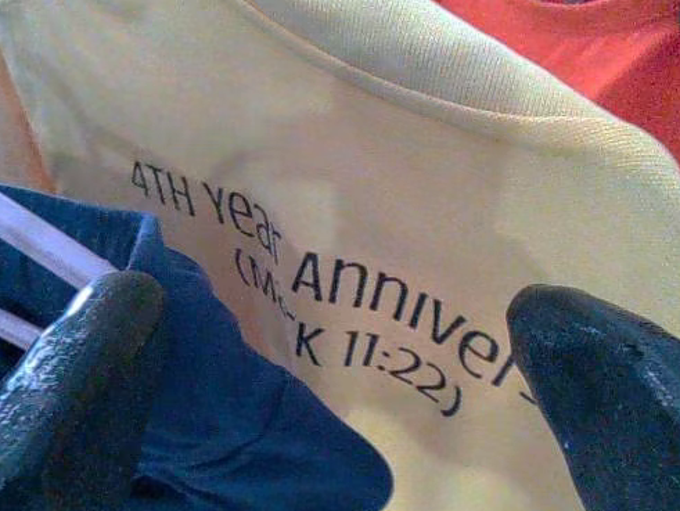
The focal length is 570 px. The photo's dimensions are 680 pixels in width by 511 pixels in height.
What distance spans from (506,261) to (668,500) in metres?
0.13

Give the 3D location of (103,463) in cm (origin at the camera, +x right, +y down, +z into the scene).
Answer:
(-3.1, 2.7, 7.0)

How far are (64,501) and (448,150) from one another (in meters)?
0.14

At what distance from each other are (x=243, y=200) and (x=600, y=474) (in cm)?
19.5

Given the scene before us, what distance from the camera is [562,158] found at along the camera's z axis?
0.16 m

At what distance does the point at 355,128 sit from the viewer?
18.6 centimetres

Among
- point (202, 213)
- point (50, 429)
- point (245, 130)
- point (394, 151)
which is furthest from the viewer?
point (202, 213)

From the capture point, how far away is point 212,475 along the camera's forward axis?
0.15 metres

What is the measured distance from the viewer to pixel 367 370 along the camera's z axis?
0.900 ft

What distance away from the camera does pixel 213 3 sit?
0.19m

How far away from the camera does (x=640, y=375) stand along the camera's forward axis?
0.07m

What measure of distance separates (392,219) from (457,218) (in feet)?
0.09

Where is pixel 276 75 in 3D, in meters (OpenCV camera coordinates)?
(-0.022, -0.062, 0.193)

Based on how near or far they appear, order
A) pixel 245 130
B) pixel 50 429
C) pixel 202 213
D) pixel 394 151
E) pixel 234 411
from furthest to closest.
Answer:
1. pixel 202 213
2. pixel 245 130
3. pixel 394 151
4. pixel 234 411
5. pixel 50 429

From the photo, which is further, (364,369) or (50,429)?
(364,369)

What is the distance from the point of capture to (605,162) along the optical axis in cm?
15.1

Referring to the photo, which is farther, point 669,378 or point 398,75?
point 398,75

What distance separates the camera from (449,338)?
0.24m

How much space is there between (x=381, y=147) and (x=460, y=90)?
0.04 metres

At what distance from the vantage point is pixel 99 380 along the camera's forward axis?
0.226 feet

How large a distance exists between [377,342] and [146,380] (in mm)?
184

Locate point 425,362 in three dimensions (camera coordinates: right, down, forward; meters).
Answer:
(0.039, 0.049, 0.254)

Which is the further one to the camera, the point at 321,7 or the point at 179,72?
the point at 179,72
